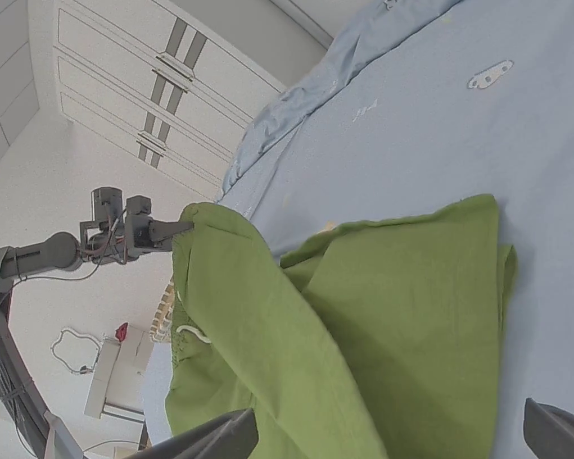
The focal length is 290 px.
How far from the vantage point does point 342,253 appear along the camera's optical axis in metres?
0.219

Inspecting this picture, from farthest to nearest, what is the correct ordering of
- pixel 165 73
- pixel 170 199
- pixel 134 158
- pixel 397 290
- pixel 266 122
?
pixel 170 199 → pixel 134 158 → pixel 165 73 → pixel 266 122 → pixel 397 290

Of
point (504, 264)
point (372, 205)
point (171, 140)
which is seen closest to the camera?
point (504, 264)

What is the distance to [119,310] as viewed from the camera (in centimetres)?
302.3

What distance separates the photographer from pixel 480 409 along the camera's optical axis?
3.67 inches

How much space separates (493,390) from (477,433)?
22 mm

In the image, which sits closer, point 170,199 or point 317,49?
point 317,49

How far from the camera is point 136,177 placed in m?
2.786

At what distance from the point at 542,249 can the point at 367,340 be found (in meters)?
0.116

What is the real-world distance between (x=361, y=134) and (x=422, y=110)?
11.3 centimetres

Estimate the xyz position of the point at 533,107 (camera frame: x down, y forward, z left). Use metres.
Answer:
(-0.100, 0.158, -0.173)

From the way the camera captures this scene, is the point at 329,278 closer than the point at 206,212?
Yes

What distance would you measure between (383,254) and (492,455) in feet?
0.441

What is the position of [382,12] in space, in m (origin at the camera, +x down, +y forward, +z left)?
(-0.499, 0.561, -0.176)

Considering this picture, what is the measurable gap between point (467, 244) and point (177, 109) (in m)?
1.992

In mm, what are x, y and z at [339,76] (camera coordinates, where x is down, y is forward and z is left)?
(-360, 648, -104)

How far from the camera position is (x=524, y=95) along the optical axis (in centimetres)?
17.1

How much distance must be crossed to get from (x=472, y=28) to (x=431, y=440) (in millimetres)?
466

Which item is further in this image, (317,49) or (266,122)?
(317,49)

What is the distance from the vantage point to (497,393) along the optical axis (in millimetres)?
95

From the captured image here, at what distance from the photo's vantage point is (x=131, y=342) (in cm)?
293.6

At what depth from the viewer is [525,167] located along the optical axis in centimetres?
14.3

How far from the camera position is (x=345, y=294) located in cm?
19.4
